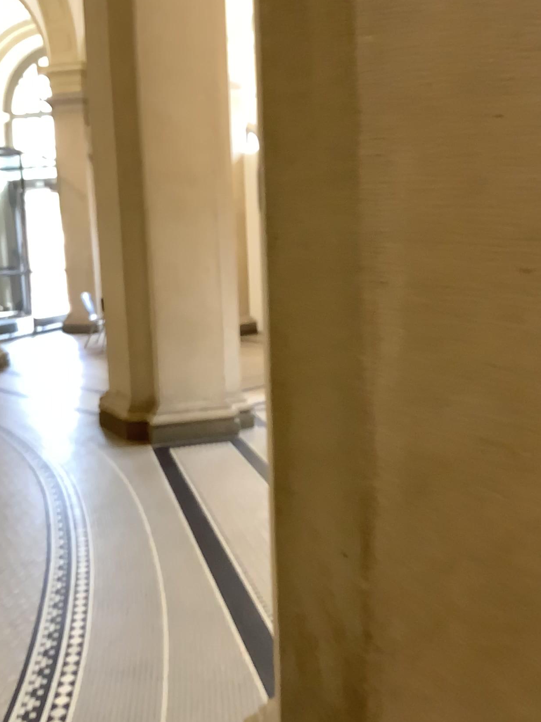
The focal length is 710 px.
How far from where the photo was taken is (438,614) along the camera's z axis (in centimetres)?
99

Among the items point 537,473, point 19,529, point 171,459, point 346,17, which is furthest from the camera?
point 171,459

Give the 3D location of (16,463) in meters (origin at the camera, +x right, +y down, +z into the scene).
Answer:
(-1.73, 0.70, 4.87)

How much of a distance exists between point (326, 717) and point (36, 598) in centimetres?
213

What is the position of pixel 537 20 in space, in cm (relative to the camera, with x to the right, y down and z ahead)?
(32, -41, 84)

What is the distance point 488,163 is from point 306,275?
0.37 m

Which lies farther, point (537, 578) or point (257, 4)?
point (257, 4)

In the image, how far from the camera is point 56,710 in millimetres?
2328

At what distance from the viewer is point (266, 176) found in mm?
1222

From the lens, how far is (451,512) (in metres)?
0.97

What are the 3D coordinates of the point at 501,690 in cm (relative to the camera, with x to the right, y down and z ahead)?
(32, 46, 99)

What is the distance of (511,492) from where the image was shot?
94cm

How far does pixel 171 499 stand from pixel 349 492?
3.13 metres

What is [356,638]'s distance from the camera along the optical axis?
1231mm

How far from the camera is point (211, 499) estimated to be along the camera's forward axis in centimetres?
418

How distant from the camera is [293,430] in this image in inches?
48.0

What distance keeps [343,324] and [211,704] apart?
1683 millimetres

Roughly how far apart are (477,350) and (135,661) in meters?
2.12

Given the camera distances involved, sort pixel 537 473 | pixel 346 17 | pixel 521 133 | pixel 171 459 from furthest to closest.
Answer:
pixel 171 459 > pixel 346 17 > pixel 537 473 > pixel 521 133

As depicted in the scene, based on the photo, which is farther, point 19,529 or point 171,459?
point 171,459

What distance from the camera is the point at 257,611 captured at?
2882mm

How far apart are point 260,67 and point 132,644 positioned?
2.22 metres

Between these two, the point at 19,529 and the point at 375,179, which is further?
the point at 19,529
